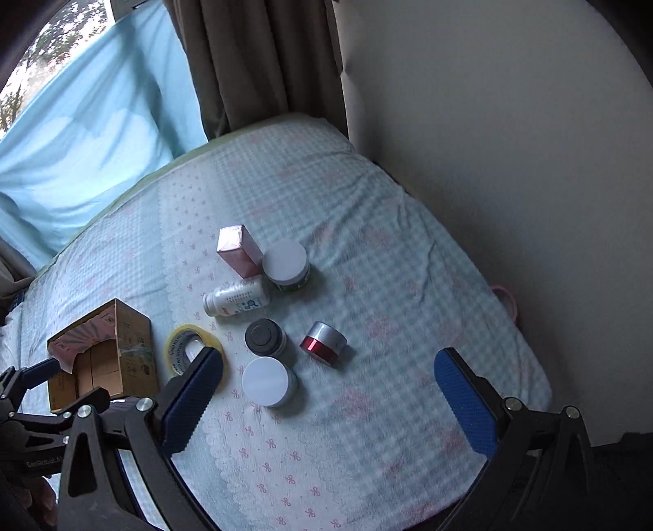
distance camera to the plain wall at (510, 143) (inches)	12.4
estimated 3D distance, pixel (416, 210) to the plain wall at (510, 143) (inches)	9.5
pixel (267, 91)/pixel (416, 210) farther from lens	pixel (267, 91)
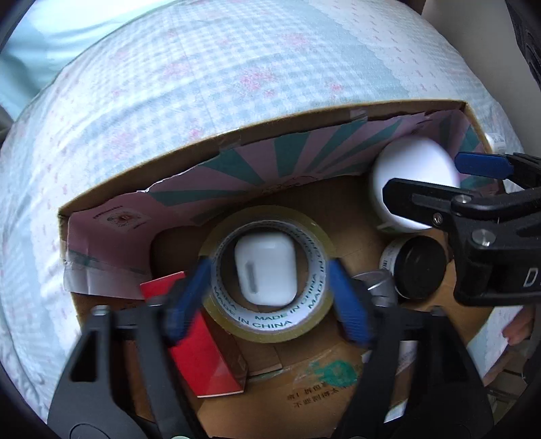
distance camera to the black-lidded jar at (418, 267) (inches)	5.0
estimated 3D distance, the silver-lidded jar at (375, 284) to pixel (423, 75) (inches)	14.1
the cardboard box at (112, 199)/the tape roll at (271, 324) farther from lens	tape roll
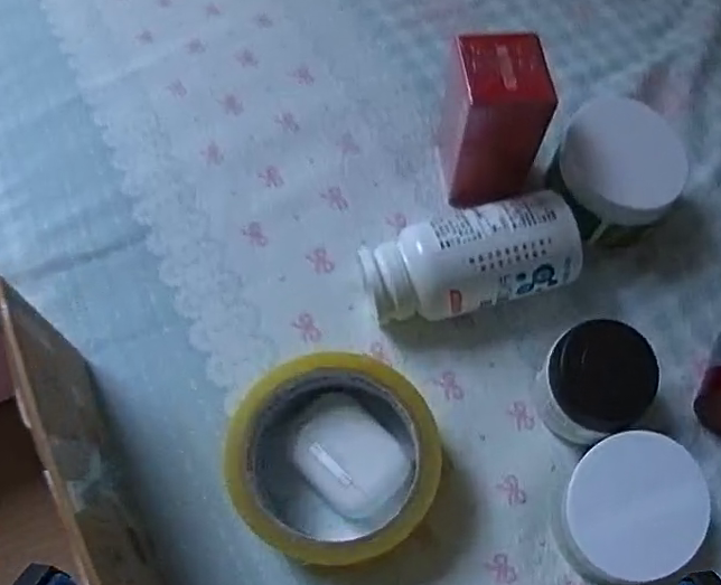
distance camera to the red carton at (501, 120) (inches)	12.2
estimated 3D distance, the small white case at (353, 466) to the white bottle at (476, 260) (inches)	4.5
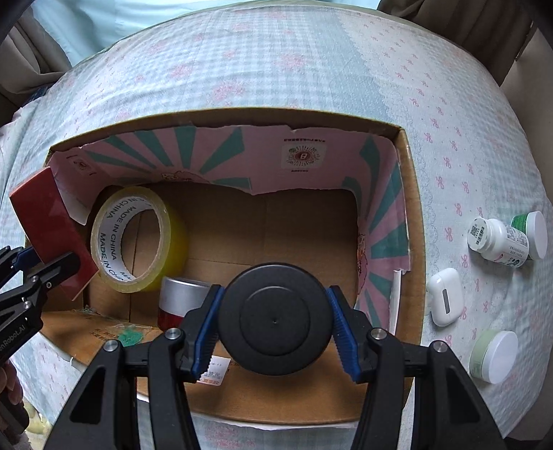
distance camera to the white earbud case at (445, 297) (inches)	6.5
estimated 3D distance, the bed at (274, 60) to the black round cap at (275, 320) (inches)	12.7
